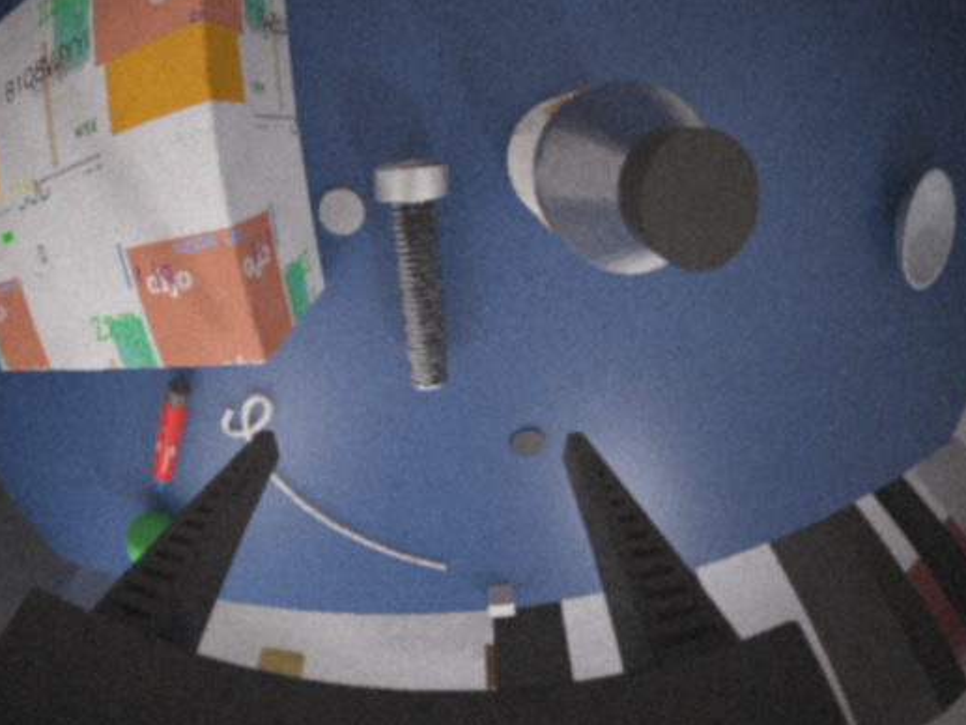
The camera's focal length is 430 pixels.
nearest to tool tip (the box @ (135,157) vs the marker) = box
up-down alignment to the bottle, tool frame (millimetres; positive means down) = -81
Vertical direction from the tool axis to the block @ (501,600) in wrist view = down
alignment offset from the tool axis to the coin @ (342,212) (millimetres; positive means right and down) = -40, -58
fingertip approach distance the block @ (501,600) (millimetres) = 91
the bottle left-right offset relative to the gripper (millimetres; count right as positive) = 47
claw alignment to the point at (34,430) (millimetres; count right and down as positive) = -393, 124
gripper lateral delta to the coin @ (527,441) (millimetres; positive means right) = 57
